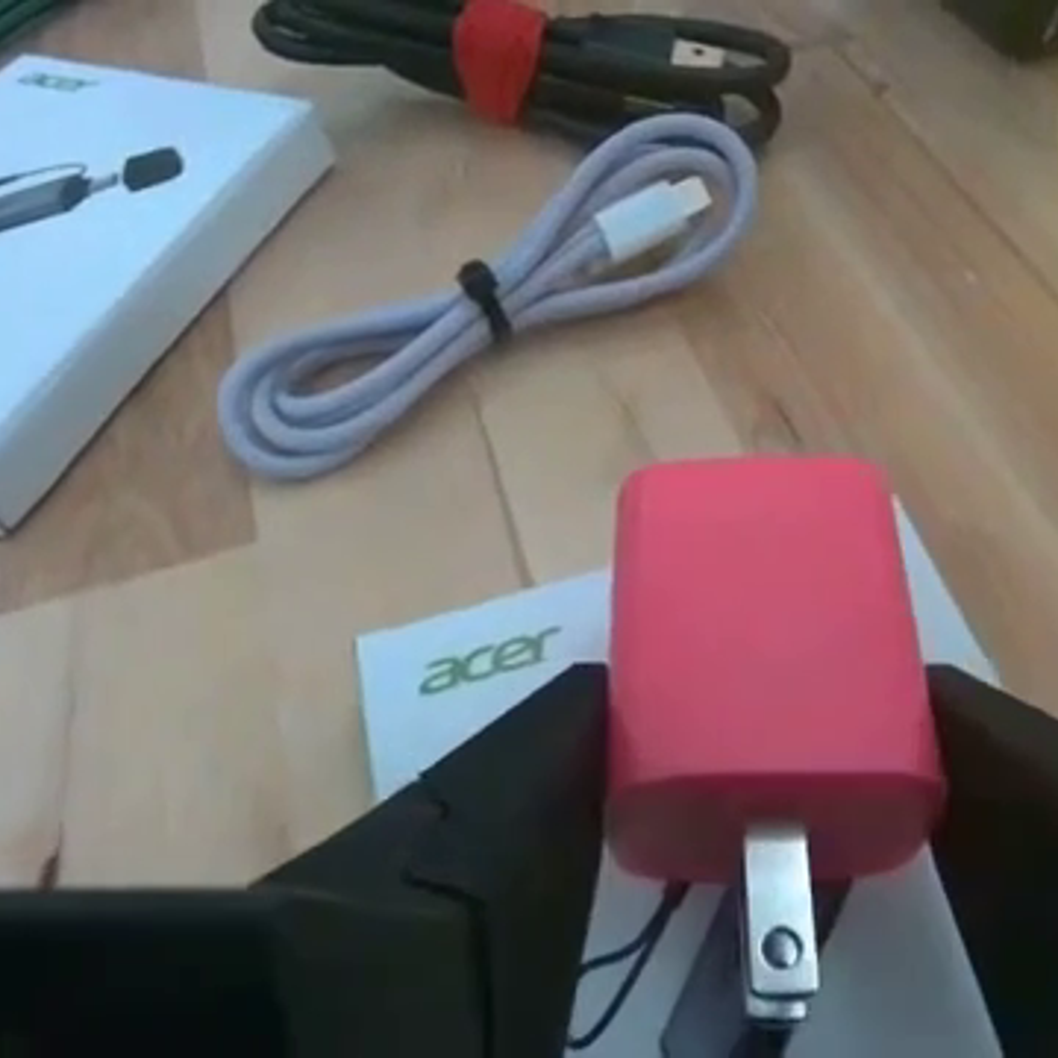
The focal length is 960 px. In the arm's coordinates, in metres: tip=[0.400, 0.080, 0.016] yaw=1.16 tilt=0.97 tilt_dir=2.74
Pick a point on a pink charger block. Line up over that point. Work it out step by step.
Pink charger block: at (765, 662)
Where the gripper would land: (764, 695)
Offset right in the picture ≈ -0.001 m
Offset up in the picture ≈ -0.004 m
Picture right, in the arm's axes = (cos(yaw), sin(yaw)) = (cos(1.16), sin(1.16)) = (0.399, 0.917)
Picture up, in the arm's axes = (-sin(yaw), cos(yaw)) = (-0.917, 0.399)
Move = offset right × picture right + offset up × picture up = -0.001 × (0.399, 0.917) + (-0.004) × (-0.917, 0.399) = (0.003, -0.003) m
Target = tip + move = (0.400, 0.080) + (0.003, -0.003) = (0.403, 0.077) m
Distance to move = √(0.003² + (-0.003)²) = 0.004 m
Lined up already (within 0.02 m)? 0.004 < 0.02, so yes
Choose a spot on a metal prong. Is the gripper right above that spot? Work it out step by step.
Metal prong: at (774, 912)
Where the gripper would land: (764, 695)
Offset right in the picture ≈ -0.001 m
Offset up in the picture ≈ -0.025 m
Picture right, in the arm's axes = (cos(yaw), sin(yaw)) = (cos(1.16), sin(1.16)) = (0.399, 0.917)
Picture up, in the arm's axes = (-sin(yaw), cos(yaw)) = (-0.917, 0.399)
Move = offset right × picture right + offset up × picture up = -0.001 × (0.399, 0.917) + (-0.025) × (-0.917, 0.399) = (0.023, -0.011) m
Target = tip + move = (0.400, 0.080) + (0.023, -0.011) = (0.423, 0.069) m
Distance to move = √(0.023² + (-0.011)²) = 0.025 m
Lined up (within 0.02 m)? 0.025 ≥ 0.02, so no
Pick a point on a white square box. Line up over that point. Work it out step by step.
White square box: at (468, 674)
Where the gripper would land: (764, 695)
Offset right in the picture ≈ -0.039 m
Offset up in the picture ≈ 0.012 m
Picture right, in the arm's axes = (cos(yaw), sin(yaw)) = (cos(1.16), sin(1.16)) = (0.399, 0.917)
Picture up, in the arm's axes = (-sin(yaw), cos(yaw)) = (-0.917, 0.399)
Move = offset right × picture right + offset up × picture up = -0.039 × (0.399, 0.917) + 0.012 × (-0.917, 0.399) = (-0.027, -0.031) m
Target = tip + move = (0.400, 0.080) + (-0.027, -0.031) = (0.373, 0.049) m
Distance to move = √((-0.027)² + (-0.031)²) = 0.041 m
Lined up already (within 0.02 m)? 0.041 ≥ 0.02, so no
